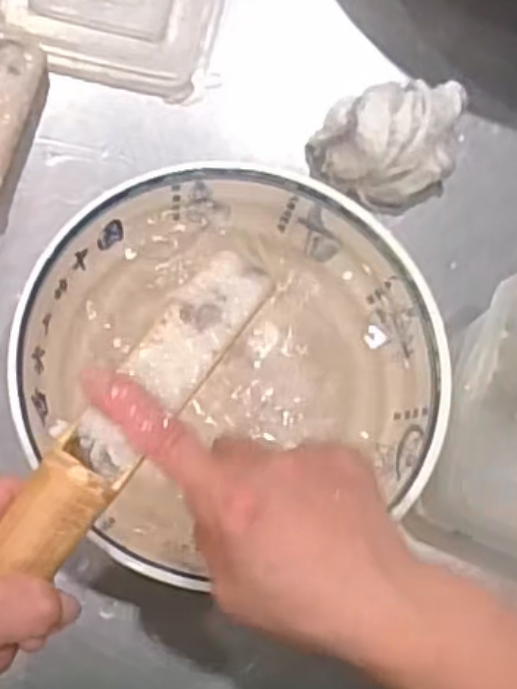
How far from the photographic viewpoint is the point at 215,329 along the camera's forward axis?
39.0 centimetres

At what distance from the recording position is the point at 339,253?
492 mm

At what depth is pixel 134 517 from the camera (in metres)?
0.438

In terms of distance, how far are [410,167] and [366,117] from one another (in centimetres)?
4.2

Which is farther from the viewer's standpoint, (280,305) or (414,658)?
(280,305)

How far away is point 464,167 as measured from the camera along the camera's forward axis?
60.5cm

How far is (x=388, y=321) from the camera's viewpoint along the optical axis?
1.592 feet

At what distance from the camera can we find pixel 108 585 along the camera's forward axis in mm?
484

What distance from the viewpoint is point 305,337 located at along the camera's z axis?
0.503 metres

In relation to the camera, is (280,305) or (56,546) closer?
(56,546)

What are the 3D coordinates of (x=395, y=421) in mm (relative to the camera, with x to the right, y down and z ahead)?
(71, 41, 473)

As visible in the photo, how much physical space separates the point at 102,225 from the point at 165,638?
0.230m

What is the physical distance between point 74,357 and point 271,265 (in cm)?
12.1

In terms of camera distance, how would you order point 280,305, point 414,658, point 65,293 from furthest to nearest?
point 280,305
point 65,293
point 414,658

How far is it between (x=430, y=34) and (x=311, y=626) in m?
0.449

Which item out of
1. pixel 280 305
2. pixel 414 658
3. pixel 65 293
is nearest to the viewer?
pixel 414 658

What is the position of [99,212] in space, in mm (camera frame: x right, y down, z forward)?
(-83, -68, 458)

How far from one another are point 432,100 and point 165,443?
328 millimetres

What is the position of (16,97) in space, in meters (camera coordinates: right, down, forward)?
(-0.147, -0.149, 0.537)

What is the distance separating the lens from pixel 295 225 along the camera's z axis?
49.7 cm

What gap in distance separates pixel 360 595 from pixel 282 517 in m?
0.041

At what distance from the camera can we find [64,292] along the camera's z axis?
45.9cm
